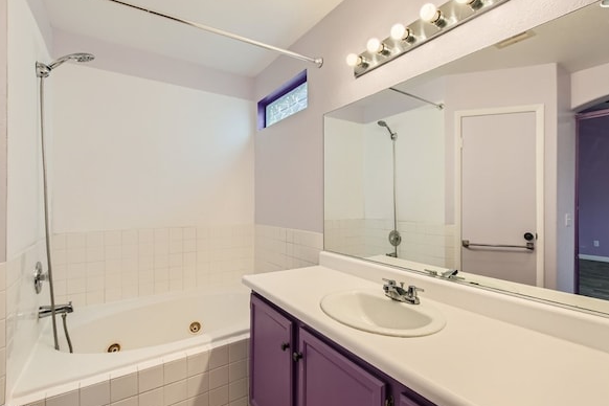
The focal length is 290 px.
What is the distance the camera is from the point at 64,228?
7.34ft

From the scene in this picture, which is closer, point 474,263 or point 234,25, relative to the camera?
point 474,263

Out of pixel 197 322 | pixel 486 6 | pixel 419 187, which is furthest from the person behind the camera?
pixel 197 322

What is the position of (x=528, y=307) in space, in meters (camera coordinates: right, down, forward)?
(0.75, 0.35, 0.96)

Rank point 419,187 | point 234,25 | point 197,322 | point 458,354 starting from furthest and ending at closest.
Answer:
point 197,322, point 234,25, point 419,187, point 458,354

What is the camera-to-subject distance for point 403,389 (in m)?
0.79

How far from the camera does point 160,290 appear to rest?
258 centimetres

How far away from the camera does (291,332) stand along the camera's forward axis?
1.27 m

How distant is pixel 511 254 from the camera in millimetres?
1141

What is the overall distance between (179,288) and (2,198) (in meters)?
1.60

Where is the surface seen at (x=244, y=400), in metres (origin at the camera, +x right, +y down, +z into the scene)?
(-0.36, 1.19, 1.81)

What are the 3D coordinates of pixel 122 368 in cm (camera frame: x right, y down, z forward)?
(-89, 82, 150)

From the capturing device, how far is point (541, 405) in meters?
0.59

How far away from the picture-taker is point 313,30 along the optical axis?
6.94 feet

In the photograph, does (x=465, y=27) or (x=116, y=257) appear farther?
(x=116, y=257)

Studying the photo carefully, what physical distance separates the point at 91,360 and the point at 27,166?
1076mm

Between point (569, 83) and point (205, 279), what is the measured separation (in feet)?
9.21

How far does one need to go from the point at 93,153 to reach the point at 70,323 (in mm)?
1233

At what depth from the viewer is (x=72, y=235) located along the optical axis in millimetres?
2262

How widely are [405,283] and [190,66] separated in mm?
2578

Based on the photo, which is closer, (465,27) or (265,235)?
(465,27)

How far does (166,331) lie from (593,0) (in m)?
3.02

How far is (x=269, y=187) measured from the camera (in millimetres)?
2769
